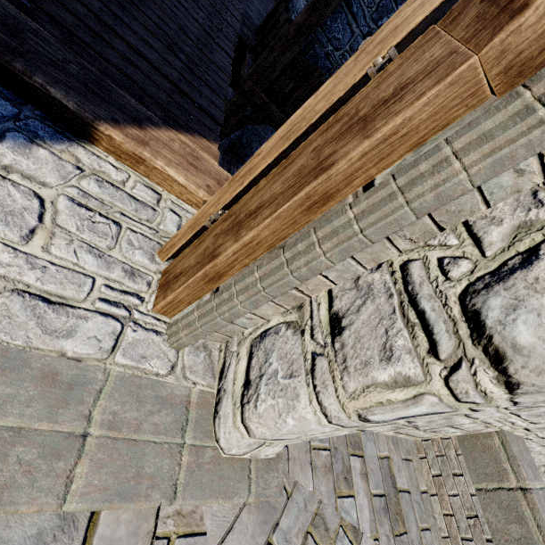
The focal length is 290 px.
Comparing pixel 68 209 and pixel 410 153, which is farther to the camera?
pixel 68 209

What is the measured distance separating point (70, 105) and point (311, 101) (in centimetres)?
175

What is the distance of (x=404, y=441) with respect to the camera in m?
3.58

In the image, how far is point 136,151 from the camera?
88.6 inches

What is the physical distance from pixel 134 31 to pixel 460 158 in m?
3.66

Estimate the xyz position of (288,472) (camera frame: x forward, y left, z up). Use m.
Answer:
(2.13, -0.12, -1.50)

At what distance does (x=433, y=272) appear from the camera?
3.98 ft

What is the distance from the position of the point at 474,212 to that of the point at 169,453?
195 centimetres

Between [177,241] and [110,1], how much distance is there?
2.88 meters

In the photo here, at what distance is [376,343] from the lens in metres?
1.26

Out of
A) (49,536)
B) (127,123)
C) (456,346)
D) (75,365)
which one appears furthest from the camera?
(127,123)

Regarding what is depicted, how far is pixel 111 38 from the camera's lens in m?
2.66

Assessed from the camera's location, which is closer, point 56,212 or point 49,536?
point 49,536

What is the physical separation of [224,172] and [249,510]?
9.29 ft

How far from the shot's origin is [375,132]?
100 centimetres

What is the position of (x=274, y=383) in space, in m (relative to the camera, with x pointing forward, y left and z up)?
(1.61, -0.01, -0.62)

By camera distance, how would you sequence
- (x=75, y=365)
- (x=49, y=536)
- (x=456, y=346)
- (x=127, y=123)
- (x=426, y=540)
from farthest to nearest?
(x=426, y=540)
(x=127, y=123)
(x=75, y=365)
(x=49, y=536)
(x=456, y=346)

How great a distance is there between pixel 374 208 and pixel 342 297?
59cm

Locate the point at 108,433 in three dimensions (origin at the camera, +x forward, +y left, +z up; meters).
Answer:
(1.45, 0.83, -0.82)

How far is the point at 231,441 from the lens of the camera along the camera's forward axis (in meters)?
1.77

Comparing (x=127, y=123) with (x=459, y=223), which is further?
(x=127, y=123)

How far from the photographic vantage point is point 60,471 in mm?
1268

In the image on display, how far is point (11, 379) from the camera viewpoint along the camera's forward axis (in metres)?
1.29
